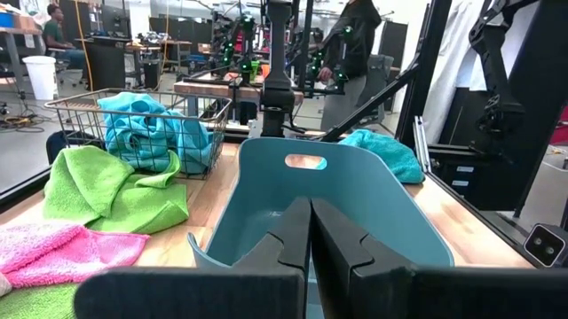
Input: Operator check: the green towel located at (113, 199) left or right of TCP? Use a full sentence.
Output: To bring the tool in line with the green towel located at (113, 199), nudge it left.
Input: What's the depth to the green towel located at (113, 199)? Measure in inches. Use a full sentence.
Output: The green towel located at (113, 199) lies at roughly 16.4 inches from the camera.
